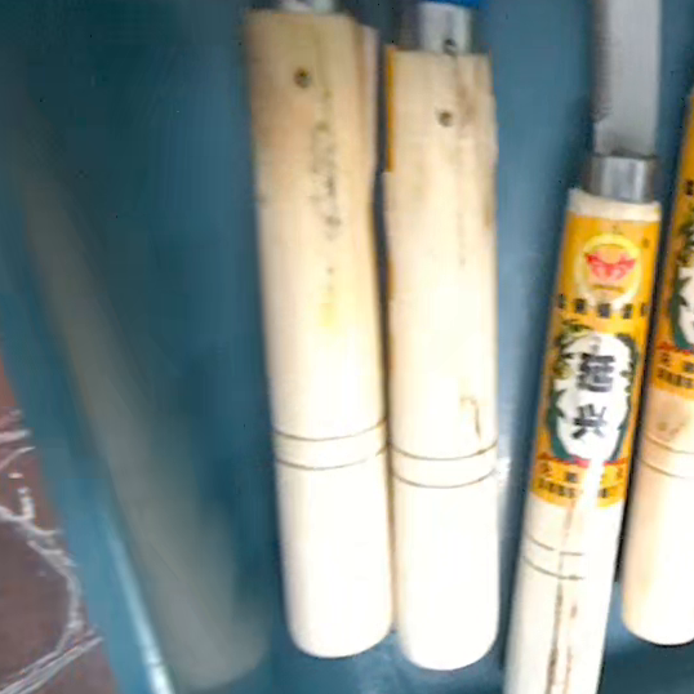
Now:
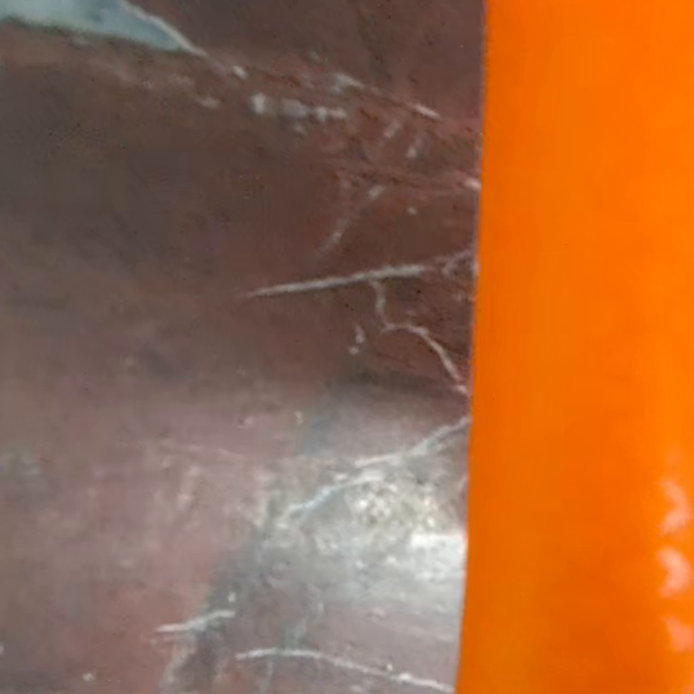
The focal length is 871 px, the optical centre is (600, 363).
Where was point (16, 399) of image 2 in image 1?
out of view
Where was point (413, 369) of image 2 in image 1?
out of view
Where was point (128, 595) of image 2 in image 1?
out of view
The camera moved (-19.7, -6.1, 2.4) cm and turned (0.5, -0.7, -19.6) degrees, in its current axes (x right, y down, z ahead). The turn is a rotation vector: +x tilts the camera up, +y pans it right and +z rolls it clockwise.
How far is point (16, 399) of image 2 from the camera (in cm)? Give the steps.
Same point in image 1: out of view, so can't triangulate
Depth: about 12.0 cm
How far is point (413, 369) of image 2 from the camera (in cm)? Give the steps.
Same point in image 1: out of view, so can't triangulate
Depth: about 12.9 cm
